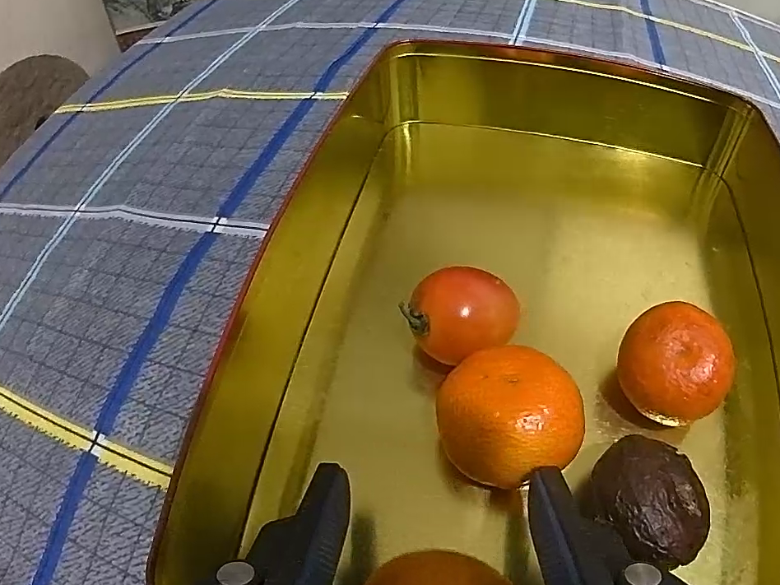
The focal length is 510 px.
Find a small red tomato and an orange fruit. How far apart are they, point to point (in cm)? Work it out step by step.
Small red tomato: pixel (458, 313), depth ≈ 14.6 cm
Orange fruit: pixel (508, 406), depth ≈ 12.4 cm
Gap across the image ≈ 2.7 cm
Depth gap = 14.6 − 12.4 = 2.2 cm
Distance = √(gap across the image² + depth gap²) = √(2.7² + 2.2²) = 3.5 cm
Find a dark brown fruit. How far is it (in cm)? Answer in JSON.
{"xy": [646, 488], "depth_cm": 11.6}
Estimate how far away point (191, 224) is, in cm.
21.0
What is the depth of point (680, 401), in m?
0.14
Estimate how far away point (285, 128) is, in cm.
24.6
